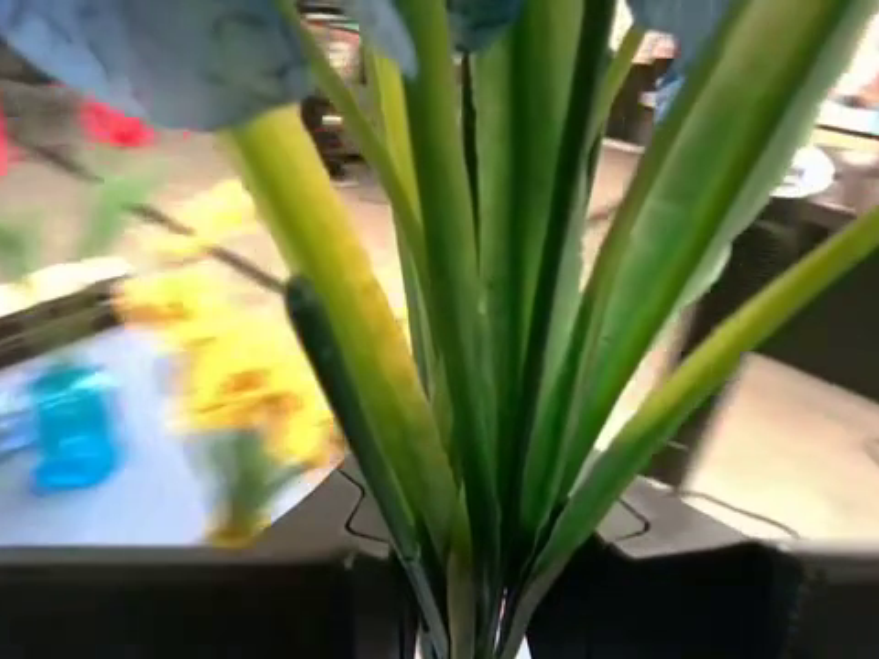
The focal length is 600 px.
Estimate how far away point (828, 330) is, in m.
2.20
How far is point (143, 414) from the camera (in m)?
0.57
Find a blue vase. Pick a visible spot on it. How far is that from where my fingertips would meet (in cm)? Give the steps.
Where the fingertips would meet: pixel (473, 425), depth ≈ 10.9 cm
Blue vase: pixel (74, 387), depth ≈ 46.7 cm
Ahead = object depth - fingertip depth = 46.7 - 10.9 = 35.8 cm
Right of the fingertips ≈ -27.9 cm
Down from the fingertips ≈ 3.2 cm
Straight-line distance = √(ahead² + right² + down²) = √(35.8² + (-27.9)² + 3.2²) = 45.5 cm
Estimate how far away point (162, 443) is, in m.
0.54
